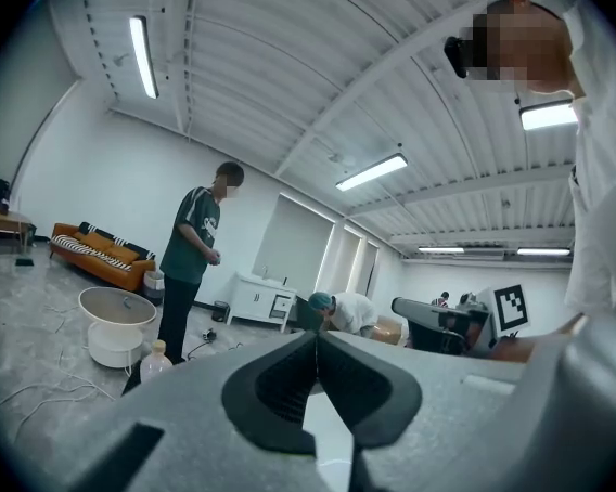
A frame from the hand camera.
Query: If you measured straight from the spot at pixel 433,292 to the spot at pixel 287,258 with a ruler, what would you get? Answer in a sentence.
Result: The distance is about 4.52 metres.
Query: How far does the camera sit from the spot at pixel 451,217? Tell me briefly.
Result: Looks like 2.61 metres.
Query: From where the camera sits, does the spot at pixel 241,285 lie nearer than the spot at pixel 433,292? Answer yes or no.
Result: Yes
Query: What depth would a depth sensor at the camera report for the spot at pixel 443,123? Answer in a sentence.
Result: The camera is 1.17 metres from the spot at pixel 443,123.
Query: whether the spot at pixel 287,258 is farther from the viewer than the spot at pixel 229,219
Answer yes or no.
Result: Yes
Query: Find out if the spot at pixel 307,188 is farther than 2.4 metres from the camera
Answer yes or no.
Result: Yes
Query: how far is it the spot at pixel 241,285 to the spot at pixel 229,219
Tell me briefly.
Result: Around 1.25 metres, point to point.
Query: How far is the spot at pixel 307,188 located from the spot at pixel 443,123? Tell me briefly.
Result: Straight line: 2.60 metres.
